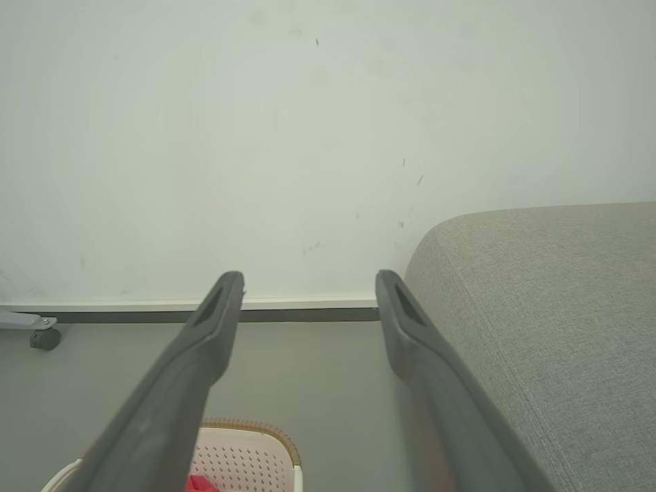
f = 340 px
The distance between the camera and the spot at pixel (15, 316) comes out to 30 inches.
Along the camera's viewing axis, the spot at pixel (55, 162) is 26 inches out.
Taking depth into account, the spot at pixel (55, 162) and the spot at pixel (624, 197) are 45 inches apart.
The camera is separated from the spot at pixel (387, 285) by 4 inches.
The scene depth at the spot at pixel (624, 197) is 25 inches.
The distance from the spot at pixel (521, 238) to the spot at pixel (523, 407) is 9 inches.
Looking through the camera, the spot at pixel (348, 471) is about 19 inches away.
The distance between the camera and the spot at pixel (523, 407) comes out to 10 inches.
